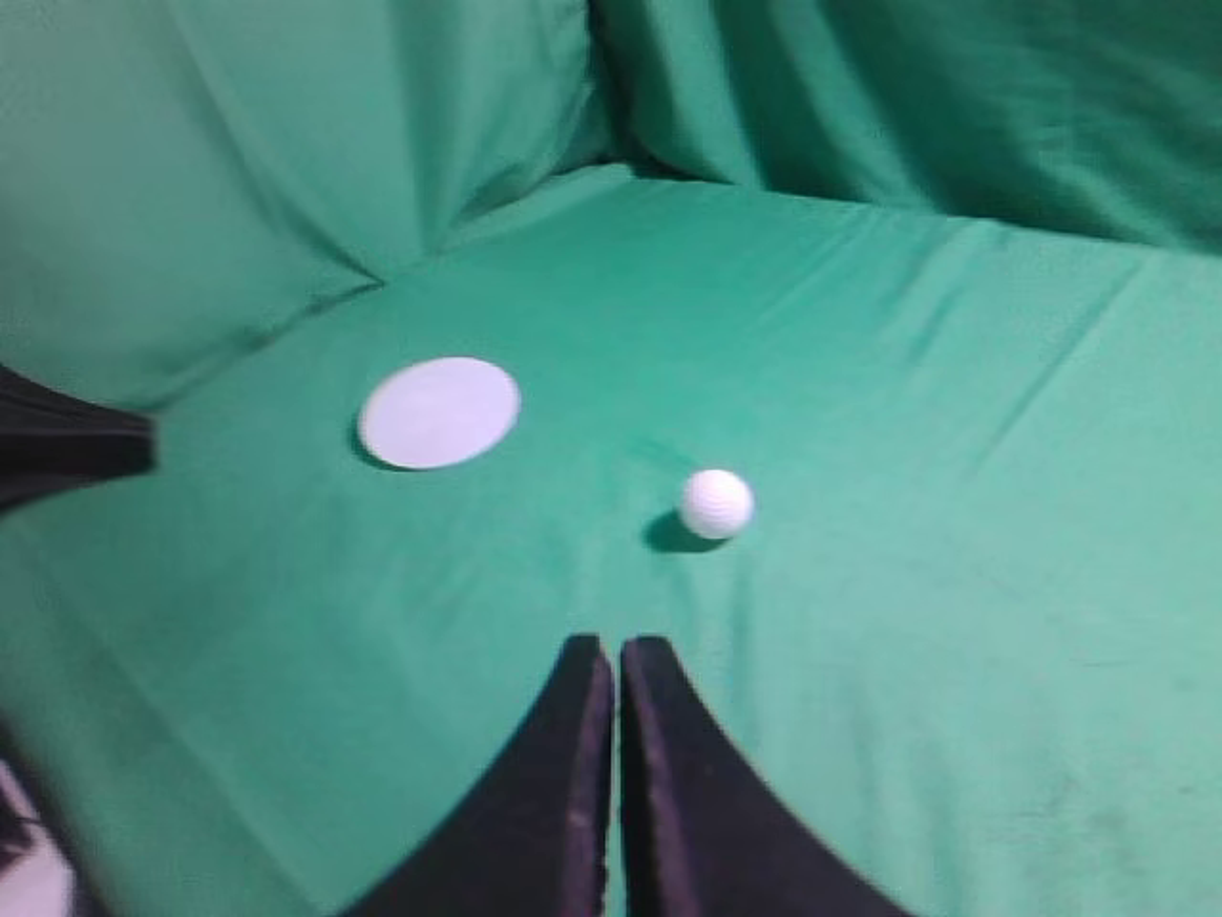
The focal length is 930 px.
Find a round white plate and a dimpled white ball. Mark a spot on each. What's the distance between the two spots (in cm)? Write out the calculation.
Round white plate: pixel (440, 411), depth ≈ 71.2 cm
Dimpled white ball: pixel (718, 505), depth ≈ 52.4 cm
Difference across the image ≈ 19.9 cm
Depth difference = 71.2 - 52.4 = 18.8 cm
Total distance = sqrt(difference across the image^2 + depth difference^2) = sqrt(19.9^2 + 18.8^2) = 27.4 cm
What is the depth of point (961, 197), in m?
0.814
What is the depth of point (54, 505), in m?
0.740
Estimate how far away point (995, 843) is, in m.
0.381
